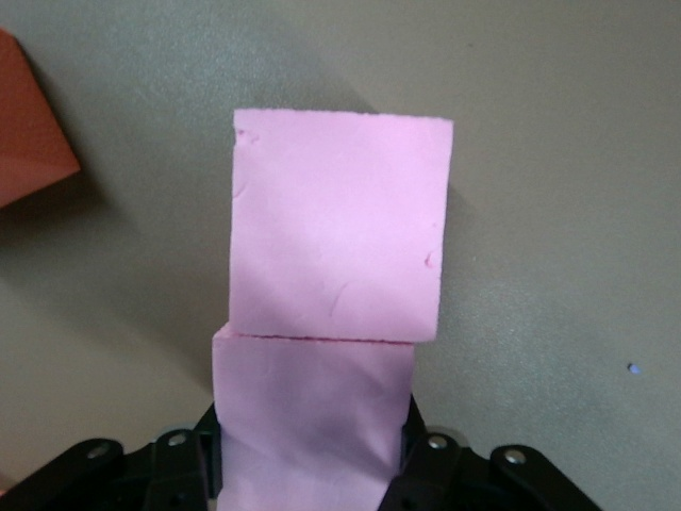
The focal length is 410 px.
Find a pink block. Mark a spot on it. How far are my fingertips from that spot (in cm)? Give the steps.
Where the fingertips would meet: pixel (317, 416), depth ≈ 16.4 cm
Pink block: pixel (338, 194), depth ≈ 11.3 cm
Ahead = object depth - fingertip depth = 11.3 - 16.4 = -5.1 cm
Right of the fingertips ≈ 0.9 cm
Down from the fingertips ≈ -8.0 cm
Total distance = √(ahead² + right² + down²) = √((-5.1)² + 0.9² + (-8.0)²) = 9.5 cm
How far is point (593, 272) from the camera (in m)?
0.176
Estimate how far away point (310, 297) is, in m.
0.116
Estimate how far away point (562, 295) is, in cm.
17.7
